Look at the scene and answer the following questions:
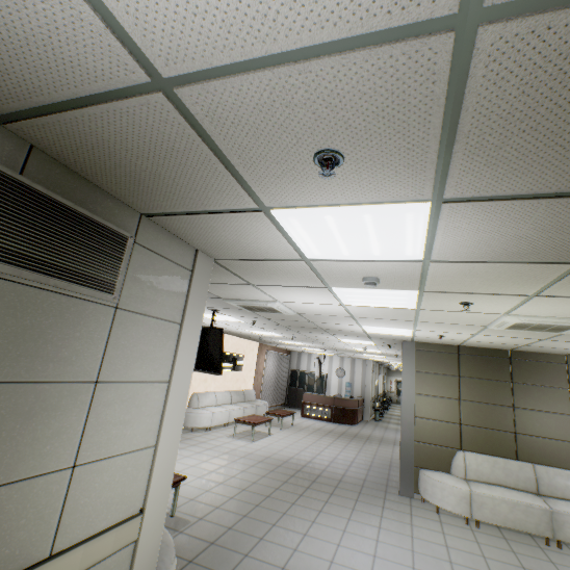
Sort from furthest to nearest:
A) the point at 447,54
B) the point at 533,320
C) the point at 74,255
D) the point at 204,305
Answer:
1. the point at 533,320
2. the point at 204,305
3. the point at 74,255
4. the point at 447,54

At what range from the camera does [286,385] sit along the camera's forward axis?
20494mm

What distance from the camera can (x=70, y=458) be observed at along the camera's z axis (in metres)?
2.04

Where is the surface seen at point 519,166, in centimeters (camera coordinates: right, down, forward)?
(101, -51, 141)

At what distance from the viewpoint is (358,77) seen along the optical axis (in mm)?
1063

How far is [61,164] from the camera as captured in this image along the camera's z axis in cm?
187

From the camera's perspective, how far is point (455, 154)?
1.38 m

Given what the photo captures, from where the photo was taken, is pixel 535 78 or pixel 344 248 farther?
pixel 344 248

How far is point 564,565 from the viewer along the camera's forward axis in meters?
5.29

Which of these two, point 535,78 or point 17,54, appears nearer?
point 535,78

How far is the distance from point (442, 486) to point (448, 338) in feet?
9.20

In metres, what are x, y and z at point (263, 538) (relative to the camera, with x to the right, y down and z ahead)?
(-0.30, 3.56, 4.90)

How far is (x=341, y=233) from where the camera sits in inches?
91.7

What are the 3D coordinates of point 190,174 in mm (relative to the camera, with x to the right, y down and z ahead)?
(-514, -610, 1787)

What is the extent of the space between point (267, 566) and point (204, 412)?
23.6 feet

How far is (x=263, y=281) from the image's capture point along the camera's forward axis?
4.01m

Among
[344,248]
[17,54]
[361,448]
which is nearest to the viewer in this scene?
[17,54]

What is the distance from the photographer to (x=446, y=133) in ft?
4.21

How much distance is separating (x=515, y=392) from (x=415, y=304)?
16.0 feet

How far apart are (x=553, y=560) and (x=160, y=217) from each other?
7553 millimetres

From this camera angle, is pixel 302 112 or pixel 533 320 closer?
pixel 302 112

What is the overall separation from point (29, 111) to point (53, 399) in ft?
4.96

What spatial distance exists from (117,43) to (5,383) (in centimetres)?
166
